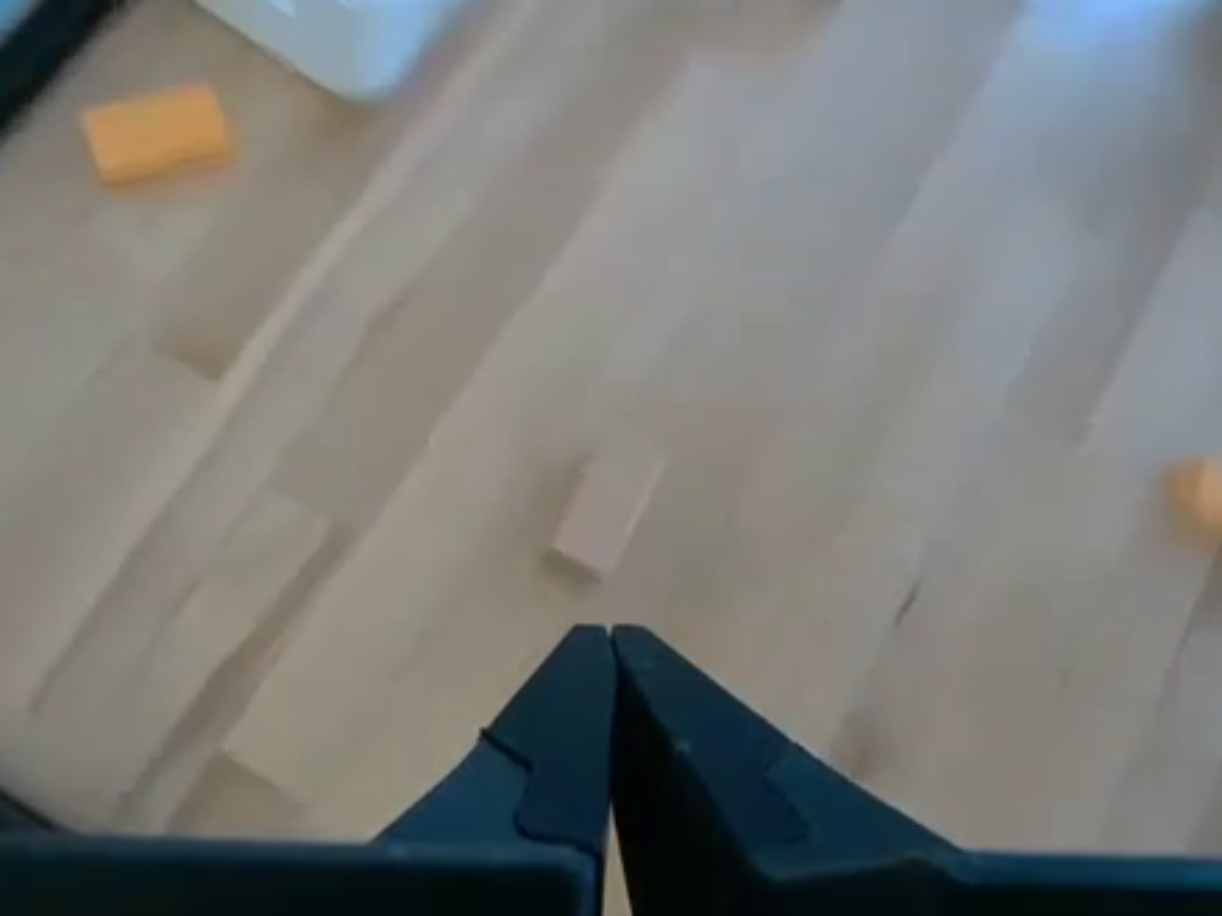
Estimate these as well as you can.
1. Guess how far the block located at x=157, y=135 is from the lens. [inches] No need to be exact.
The block located at x=157, y=135 has a depth from the camera of 17 inches.
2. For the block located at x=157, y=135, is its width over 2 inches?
No.
